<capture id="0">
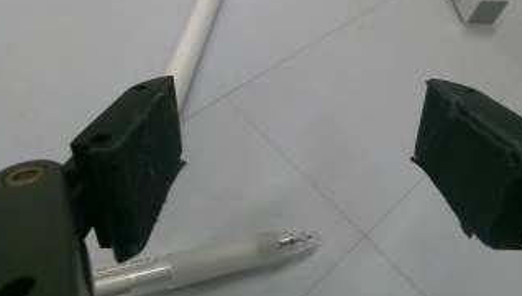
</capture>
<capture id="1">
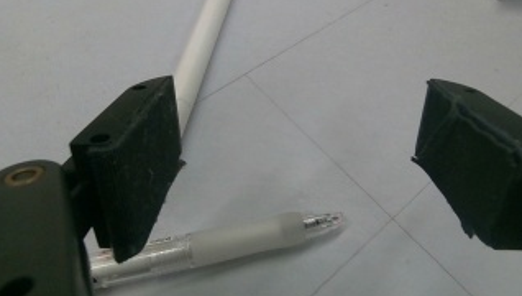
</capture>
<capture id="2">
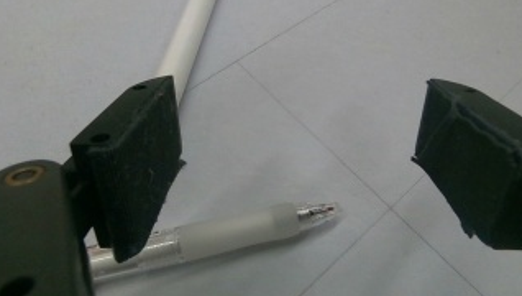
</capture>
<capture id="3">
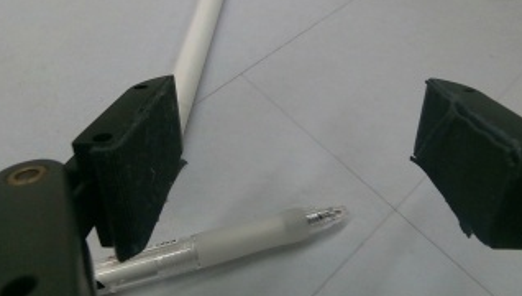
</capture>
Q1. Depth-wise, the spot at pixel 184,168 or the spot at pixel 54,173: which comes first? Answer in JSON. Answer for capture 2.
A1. {"result": "spot at pixel 54,173"}

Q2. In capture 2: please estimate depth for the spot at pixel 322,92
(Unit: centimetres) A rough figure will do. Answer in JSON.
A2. {"result_cm": 15}

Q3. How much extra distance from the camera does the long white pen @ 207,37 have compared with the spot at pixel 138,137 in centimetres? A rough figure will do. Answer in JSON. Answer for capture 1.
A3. {"result_cm": 9}

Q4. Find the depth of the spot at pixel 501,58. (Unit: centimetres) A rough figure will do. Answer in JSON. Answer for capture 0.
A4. {"result_cm": 20}

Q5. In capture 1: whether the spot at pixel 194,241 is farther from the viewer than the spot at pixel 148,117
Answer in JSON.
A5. {"result": true}

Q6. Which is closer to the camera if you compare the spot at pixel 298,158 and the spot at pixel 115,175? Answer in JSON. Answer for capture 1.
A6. {"result": "spot at pixel 115,175"}

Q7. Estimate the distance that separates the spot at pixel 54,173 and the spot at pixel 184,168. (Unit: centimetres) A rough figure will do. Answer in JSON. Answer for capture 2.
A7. {"result_cm": 7}

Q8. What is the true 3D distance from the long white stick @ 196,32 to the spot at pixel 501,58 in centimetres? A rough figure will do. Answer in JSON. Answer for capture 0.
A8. {"result_cm": 17}

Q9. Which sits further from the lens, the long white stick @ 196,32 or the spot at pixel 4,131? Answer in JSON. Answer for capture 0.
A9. {"result": "long white stick @ 196,32"}

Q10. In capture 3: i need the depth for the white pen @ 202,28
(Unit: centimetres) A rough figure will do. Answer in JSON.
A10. {"result_cm": 18}

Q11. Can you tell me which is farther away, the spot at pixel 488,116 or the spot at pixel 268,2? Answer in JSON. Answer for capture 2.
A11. {"result": "spot at pixel 268,2"}

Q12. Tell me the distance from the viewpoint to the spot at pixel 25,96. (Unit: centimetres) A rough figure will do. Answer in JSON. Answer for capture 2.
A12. {"result_cm": 16}

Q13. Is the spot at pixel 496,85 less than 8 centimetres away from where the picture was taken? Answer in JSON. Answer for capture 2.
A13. {"result": false}

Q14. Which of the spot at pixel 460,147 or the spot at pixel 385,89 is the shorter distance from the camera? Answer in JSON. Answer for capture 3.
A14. {"result": "spot at pixel 460,147"}

